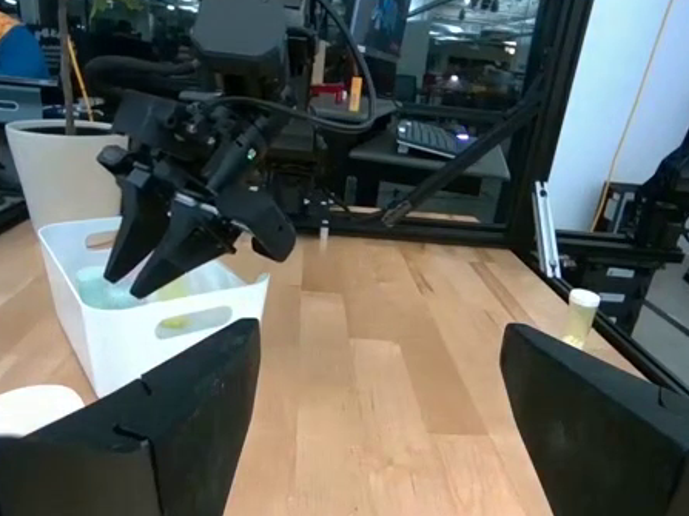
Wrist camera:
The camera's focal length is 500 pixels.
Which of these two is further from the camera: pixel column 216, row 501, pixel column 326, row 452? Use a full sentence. Between pixel column 216, row 501 and pixel column 326, row 452, the more distant from the lens is pixel column 326, row 452.
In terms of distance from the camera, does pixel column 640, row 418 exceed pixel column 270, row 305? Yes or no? No.
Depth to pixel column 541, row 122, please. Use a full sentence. The picture puts pixel column 541, row 122 at a depth of 742 millimeters.
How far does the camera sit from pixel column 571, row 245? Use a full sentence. In this image, the depth of pixel column 571, row 245 is roughly 815 millimeters.
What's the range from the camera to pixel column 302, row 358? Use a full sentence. Pixel column 302, row 358 lies at roughly 437 millimeters from the camera.
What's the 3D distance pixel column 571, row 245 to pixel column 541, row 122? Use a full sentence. Pixel column 541, row 122 lies at a distance from pixel column 571, row 245 of about 210 millimeters.
